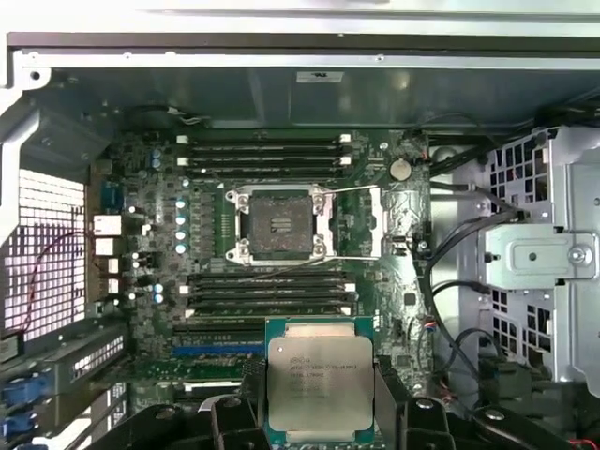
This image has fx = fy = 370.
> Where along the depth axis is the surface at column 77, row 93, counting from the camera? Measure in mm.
~238 mm
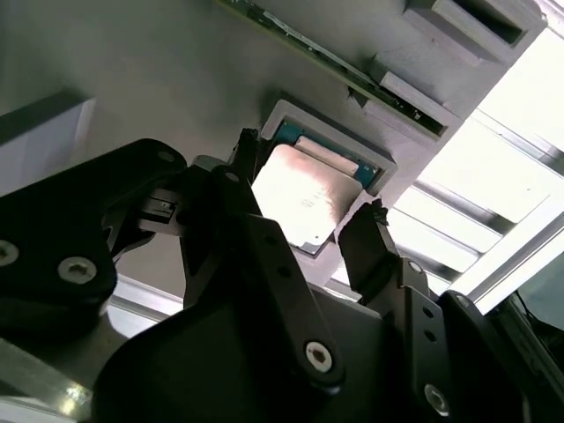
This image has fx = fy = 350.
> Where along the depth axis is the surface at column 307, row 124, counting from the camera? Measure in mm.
~140 mm
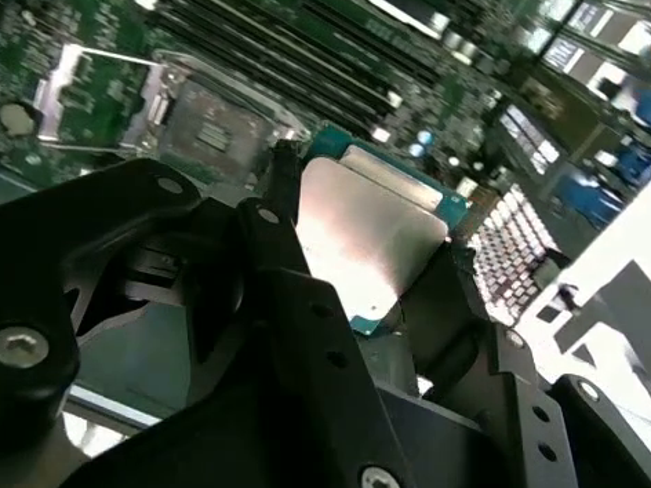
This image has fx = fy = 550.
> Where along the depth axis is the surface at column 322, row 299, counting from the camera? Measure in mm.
~89 mm
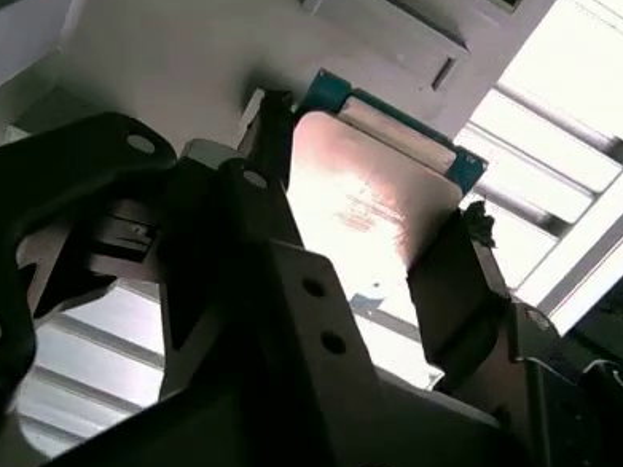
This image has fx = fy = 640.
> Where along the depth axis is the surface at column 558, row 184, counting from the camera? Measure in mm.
~258 mm
